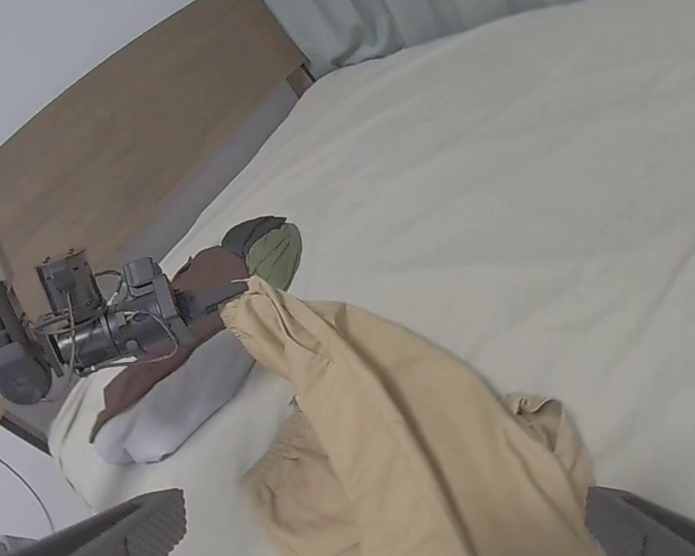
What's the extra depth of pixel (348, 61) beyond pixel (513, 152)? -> How much farther pixel (348, 61) is than pixel (513, 152) from the camera: 80.5 cm.
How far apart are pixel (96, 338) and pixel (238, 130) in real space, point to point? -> A string stretched from pixel (96, 338) to pixel (238, 130) would measure 106.9 cm.
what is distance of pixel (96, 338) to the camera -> The distance from the camera to pixel (96, 338) is 42.1 cm.
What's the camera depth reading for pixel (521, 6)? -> In this image, the depth of pixel (521, 6) is roughly 104.9 cm.
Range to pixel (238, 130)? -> From where the picture was taken, pixel (238, 130) is about 134.2 cm away.
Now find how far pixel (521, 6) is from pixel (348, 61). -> The estimated distance from pixel (521, 6) to pixel (348, 61) is 61.4 cm.
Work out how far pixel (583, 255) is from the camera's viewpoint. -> As far as I can tell, pixel (583, 255) is 42.1 cm from the camera.
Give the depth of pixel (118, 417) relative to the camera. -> The distance between the camera and pixel (118, 417) comes out to 65.0 cm.
